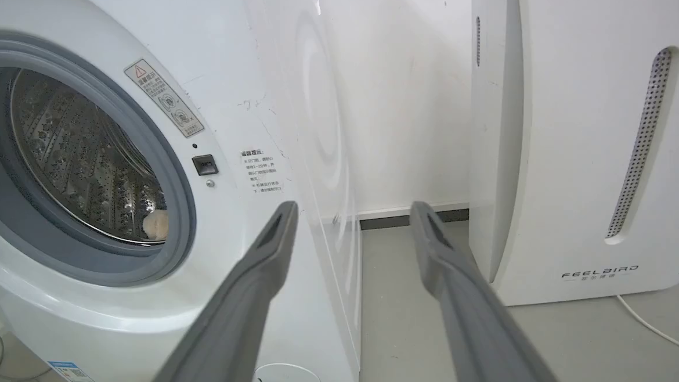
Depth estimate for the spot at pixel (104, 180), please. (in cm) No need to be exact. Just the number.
62
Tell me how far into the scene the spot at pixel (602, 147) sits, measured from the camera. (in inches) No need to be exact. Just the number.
15
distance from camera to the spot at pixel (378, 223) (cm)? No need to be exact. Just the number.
94
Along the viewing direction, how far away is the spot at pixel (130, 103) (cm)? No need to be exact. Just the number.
29
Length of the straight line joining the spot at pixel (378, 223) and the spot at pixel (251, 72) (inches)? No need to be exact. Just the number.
30
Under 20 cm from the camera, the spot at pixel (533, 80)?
No.
